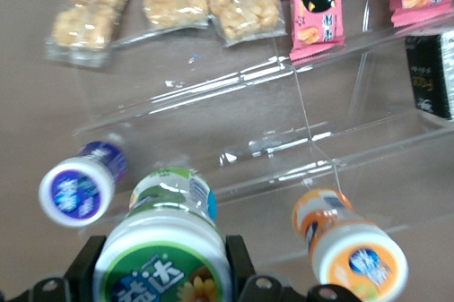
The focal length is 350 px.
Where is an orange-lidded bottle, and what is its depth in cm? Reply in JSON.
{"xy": [353, 251], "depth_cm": 21.5}
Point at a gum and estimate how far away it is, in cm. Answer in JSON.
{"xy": [164, 279], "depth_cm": 12.8}
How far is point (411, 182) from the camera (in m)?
0.443
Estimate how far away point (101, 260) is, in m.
0.127
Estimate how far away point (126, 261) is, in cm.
12.6
